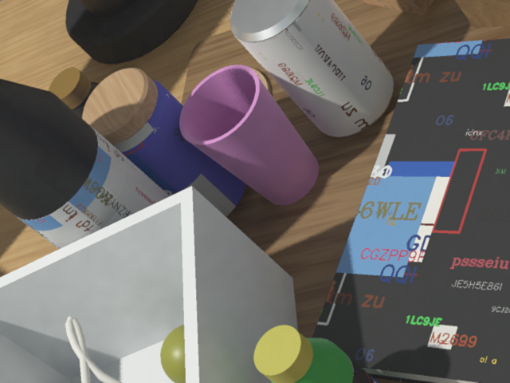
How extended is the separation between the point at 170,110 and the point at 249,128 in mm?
65

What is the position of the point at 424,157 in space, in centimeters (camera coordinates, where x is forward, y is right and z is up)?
(80.0, 11.2, 2.2)

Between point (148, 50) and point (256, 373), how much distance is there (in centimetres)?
42.6

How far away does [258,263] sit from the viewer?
790mm

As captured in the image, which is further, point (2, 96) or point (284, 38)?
point (284, 38)

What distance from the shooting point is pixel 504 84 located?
0.796 m

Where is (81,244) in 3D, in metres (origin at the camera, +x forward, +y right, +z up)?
(0.780, -0.111, -0.034)

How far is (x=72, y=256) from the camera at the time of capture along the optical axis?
78.3 cm

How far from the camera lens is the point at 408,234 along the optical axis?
30.41 inches

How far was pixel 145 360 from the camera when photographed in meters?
0.862

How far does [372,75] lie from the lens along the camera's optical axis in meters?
0.845

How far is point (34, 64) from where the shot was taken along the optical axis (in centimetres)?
117.2

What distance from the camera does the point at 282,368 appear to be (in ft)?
2.133

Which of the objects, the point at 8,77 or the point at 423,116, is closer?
the point at 423,116

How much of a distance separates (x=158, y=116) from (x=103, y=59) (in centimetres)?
27.9

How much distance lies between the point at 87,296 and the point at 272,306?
0.423ft

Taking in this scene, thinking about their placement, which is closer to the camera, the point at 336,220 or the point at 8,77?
the point at 336,220
